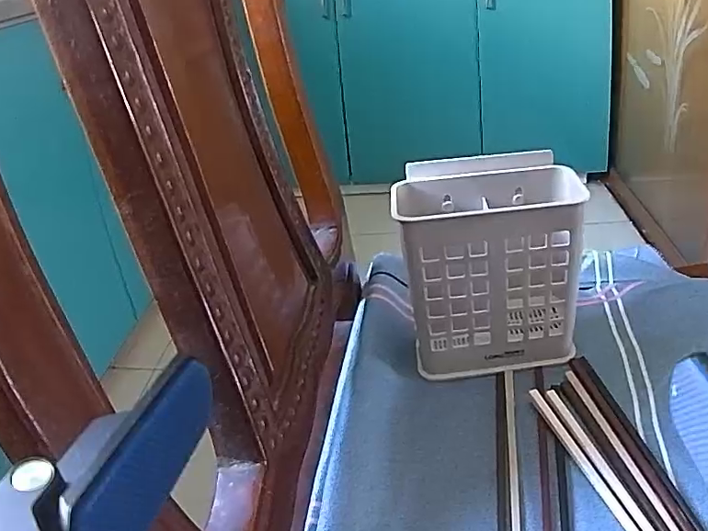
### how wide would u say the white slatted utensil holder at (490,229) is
I'd say 13.3 centimetres.

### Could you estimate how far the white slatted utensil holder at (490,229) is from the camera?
Roughly 40.9 centimetres.

